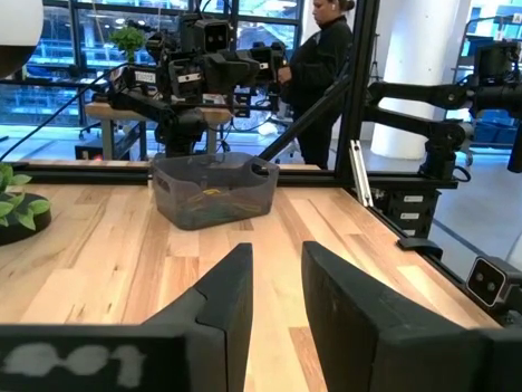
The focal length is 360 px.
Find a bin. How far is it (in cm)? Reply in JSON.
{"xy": [185, 209], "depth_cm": 54.2}
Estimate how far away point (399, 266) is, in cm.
49.6
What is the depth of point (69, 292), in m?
0.401
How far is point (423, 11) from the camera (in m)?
3.260
